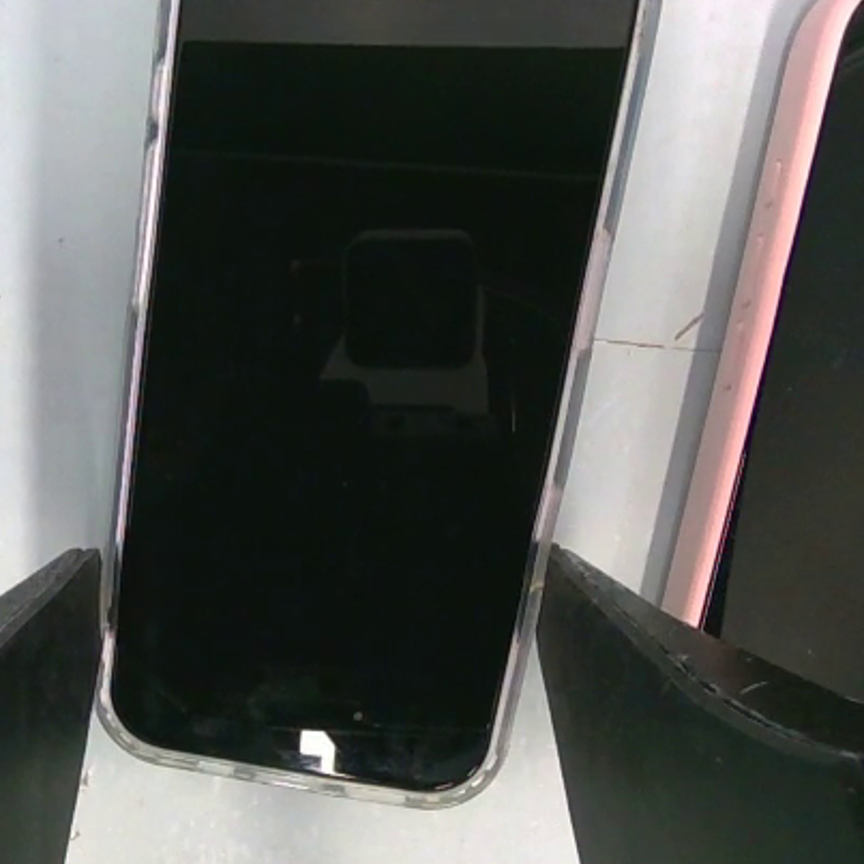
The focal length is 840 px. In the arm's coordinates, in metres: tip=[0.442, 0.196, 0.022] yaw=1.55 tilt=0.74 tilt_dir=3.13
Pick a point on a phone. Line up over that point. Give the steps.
Phone: at (389, 136)
Where the gripper would land: (322, 569)
Offset right in the image ≈ 0.011 m
Offset up in the image ≈ 0.072 m
Image right, in the arm's axes = (cos(yaw), sin(yaw)) = (cos(1.55), sin(1.55)) = (0.021, 1.000)
Image up, in the arm's axes = (-sin(yaw), cos(yaw)) = (-1.000, 0.021)
Move = offset right × image right + offset up × image up = 0.011 × (0.021, 1.000) + 0.072 × (-1.000, 0.021) = (-0.072, 0.013) m
New position = tip + move = (0.442, 0.196) + (-0.072, 0.013) = (0.370, 0.209) m
Distance to move = √((-0.072)² + 0.013²) = 0.073 m
Already lined up (within 0.02 m)? 0.073 ≥ 0.02, so no
